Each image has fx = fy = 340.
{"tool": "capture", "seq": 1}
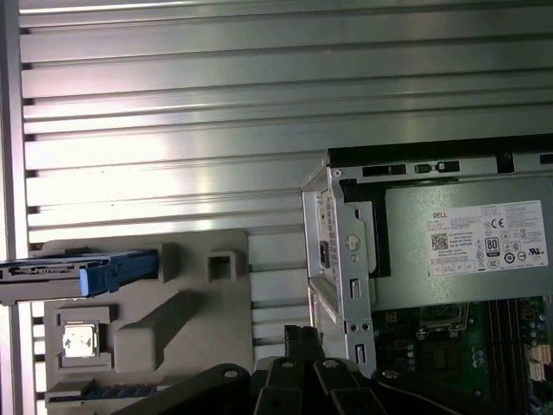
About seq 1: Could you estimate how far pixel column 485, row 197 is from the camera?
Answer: 21.7 centimetres
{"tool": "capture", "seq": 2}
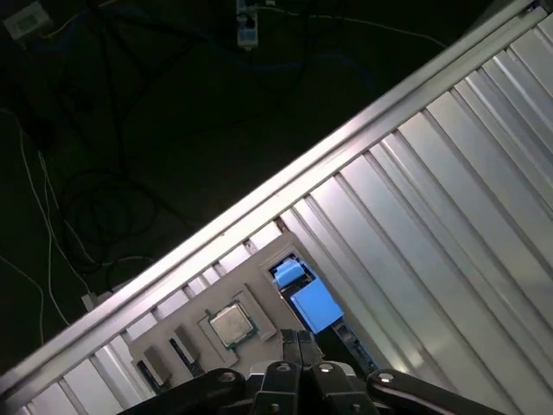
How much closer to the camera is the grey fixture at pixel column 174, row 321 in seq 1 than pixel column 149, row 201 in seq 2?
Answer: 91.8 centimetres
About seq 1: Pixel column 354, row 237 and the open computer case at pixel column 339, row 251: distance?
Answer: 1.2 centimetres
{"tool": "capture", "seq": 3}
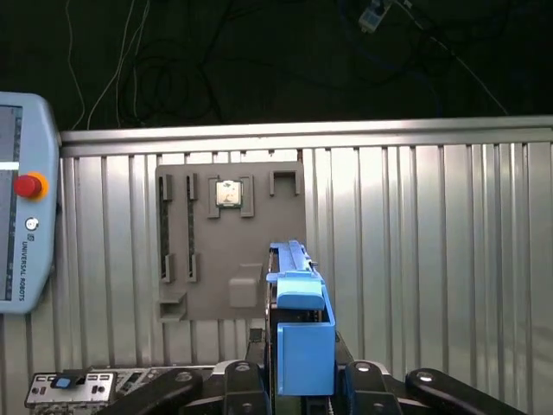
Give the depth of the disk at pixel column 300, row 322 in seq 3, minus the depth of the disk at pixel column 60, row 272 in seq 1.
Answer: -9.4 centimetres
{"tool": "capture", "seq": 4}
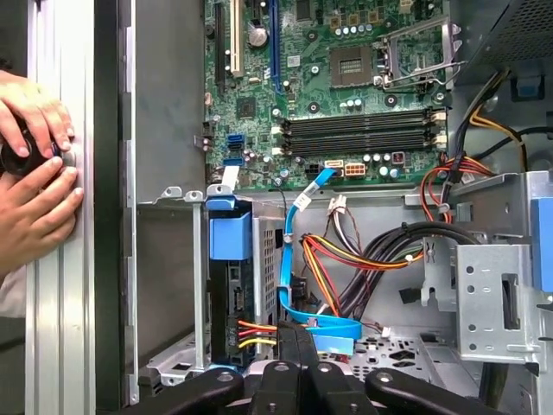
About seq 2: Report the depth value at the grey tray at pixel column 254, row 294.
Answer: 34.9 centimetres
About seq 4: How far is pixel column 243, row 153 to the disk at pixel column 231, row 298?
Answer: 18.5 centimetres
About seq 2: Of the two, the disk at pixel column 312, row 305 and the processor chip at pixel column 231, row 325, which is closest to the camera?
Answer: the disk
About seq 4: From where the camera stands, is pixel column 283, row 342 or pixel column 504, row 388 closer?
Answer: pixel column 283, row 342
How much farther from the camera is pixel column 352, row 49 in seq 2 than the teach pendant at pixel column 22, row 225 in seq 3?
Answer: 80.2 centimetres
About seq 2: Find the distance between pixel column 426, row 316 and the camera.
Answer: 35.6 centimetres
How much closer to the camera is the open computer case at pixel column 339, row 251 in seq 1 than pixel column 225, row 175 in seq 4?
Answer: 10.5 centimetres
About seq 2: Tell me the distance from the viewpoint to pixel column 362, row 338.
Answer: 35.2 centimetres
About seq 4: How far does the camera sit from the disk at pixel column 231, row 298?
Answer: 21.9 centimetres
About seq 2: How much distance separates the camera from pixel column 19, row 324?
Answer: 118.6 centimetres
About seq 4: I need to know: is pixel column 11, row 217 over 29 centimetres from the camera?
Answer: yes
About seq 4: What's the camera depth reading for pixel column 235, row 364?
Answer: 21.4 centimetres
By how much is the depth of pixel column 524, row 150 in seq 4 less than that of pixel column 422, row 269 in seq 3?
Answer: 22.0 centimetres
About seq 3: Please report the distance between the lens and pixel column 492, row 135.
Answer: 48.0 centimetres
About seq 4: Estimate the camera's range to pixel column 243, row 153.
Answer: 36.2 centimetres
